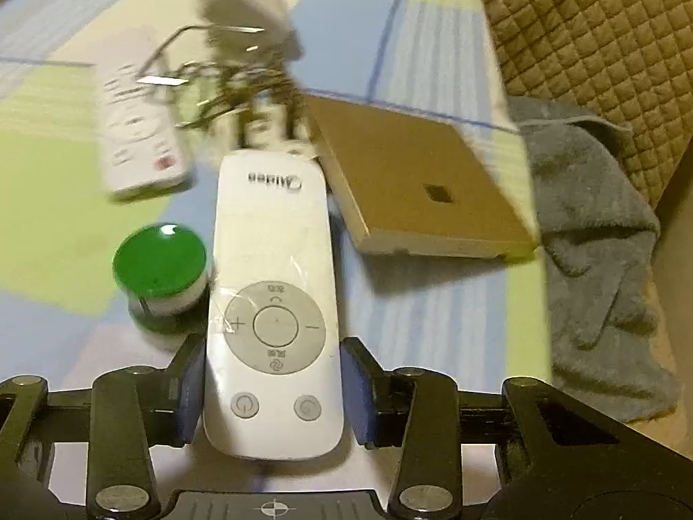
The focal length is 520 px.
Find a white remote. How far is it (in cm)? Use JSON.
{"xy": [273, 356], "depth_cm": 13.8}
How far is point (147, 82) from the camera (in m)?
0.27
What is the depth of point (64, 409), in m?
0.09
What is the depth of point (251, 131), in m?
0.23
